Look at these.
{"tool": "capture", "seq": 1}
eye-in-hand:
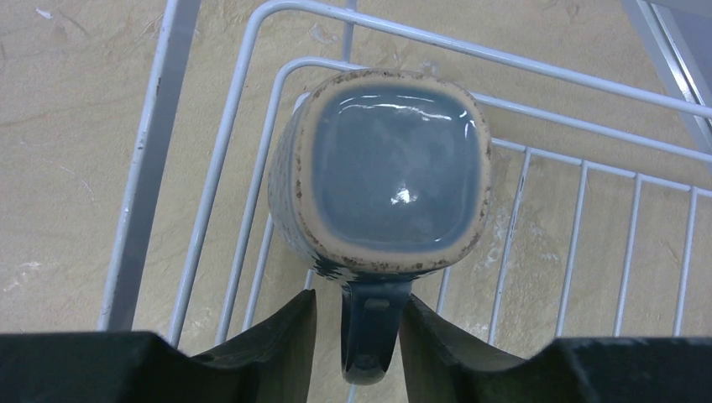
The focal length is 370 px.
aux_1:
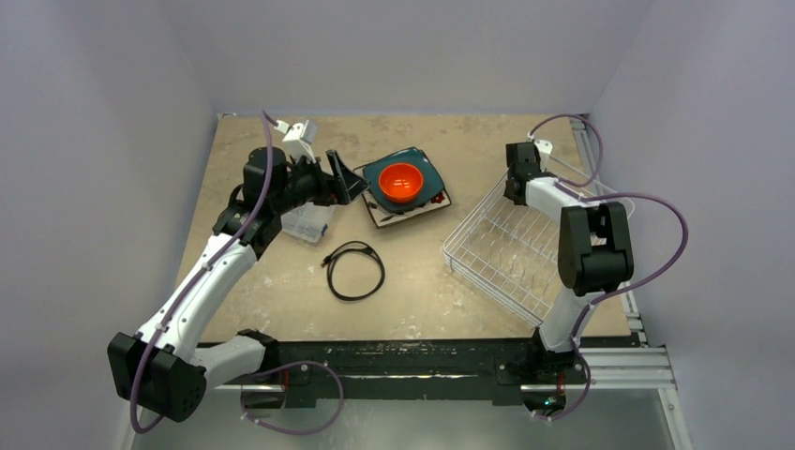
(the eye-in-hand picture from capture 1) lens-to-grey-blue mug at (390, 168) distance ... 7.5cm.
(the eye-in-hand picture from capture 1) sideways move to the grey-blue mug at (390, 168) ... Right 0.8cm.
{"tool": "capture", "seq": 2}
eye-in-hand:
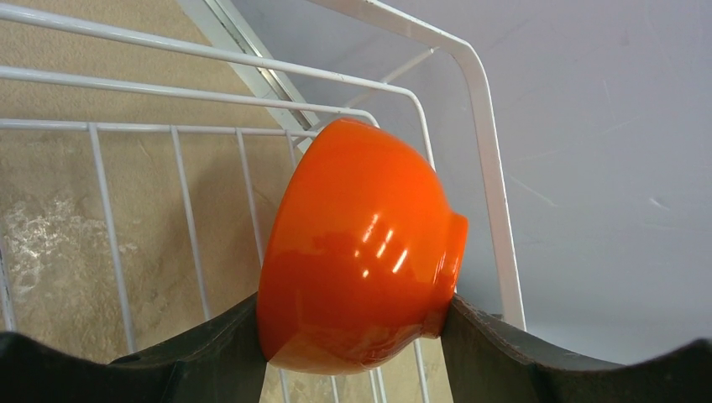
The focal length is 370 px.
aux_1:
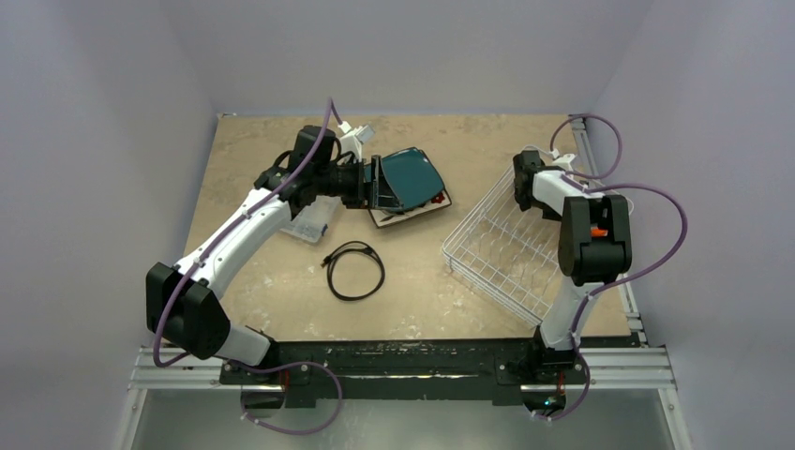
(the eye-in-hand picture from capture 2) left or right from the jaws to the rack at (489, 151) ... Right.
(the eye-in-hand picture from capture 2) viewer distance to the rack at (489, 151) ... 18.1cm.
